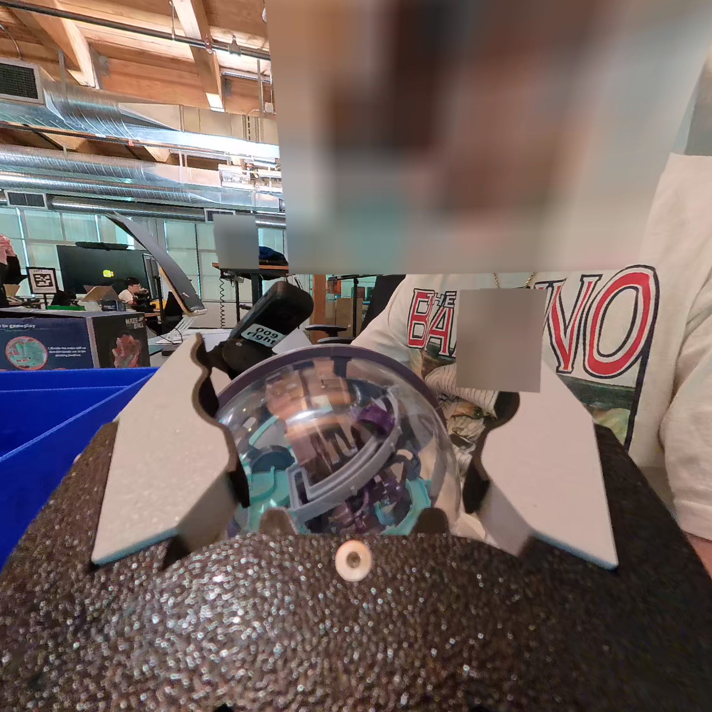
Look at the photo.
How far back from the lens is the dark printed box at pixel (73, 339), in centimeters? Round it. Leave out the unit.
47
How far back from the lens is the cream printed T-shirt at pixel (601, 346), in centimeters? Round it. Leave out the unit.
27
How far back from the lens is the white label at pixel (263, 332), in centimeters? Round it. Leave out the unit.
31
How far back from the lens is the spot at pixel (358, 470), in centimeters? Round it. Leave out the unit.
14
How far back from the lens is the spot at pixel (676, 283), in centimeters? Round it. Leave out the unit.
23
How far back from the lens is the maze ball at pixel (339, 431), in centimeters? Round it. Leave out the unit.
15
